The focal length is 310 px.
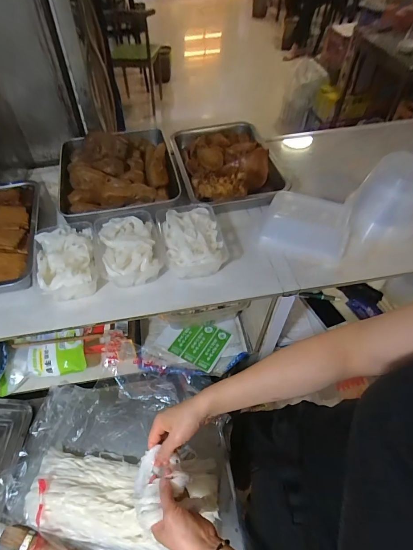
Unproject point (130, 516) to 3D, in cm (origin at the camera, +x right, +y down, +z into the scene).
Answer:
(-13.6, 43.0, 45.9)

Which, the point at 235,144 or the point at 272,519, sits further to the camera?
the point at 235,144

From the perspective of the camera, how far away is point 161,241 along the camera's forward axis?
58.3 cm

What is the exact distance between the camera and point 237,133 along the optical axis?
2.680ft

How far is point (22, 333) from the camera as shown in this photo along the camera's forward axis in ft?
1.57

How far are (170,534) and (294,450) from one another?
0.641 feet

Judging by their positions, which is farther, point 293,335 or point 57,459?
point 293,335

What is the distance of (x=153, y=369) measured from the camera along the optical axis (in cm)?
64.8

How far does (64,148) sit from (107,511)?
791 millimetres

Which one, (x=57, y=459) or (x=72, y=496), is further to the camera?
(x=57, y=459)

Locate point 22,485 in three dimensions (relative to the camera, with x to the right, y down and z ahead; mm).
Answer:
(-353, 402, 488)

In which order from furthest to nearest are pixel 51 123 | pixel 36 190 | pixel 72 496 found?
1. pixel 51 123
2. pixel 36 190
3. pixel 72 496

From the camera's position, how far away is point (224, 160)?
800mm

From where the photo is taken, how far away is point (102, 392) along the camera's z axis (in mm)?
637

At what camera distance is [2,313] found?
51.9 centimetres

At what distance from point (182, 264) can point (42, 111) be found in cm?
54.2

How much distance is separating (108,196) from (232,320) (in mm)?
401

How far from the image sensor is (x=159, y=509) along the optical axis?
36.7 centimetres

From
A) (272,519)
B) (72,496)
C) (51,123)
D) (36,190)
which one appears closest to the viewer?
(272,519)

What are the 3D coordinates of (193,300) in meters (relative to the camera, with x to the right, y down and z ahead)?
(-0.026, 0.051, 0.534)

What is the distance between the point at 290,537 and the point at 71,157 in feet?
2.79

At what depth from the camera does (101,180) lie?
0.68 m

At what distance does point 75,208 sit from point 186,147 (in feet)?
1.05
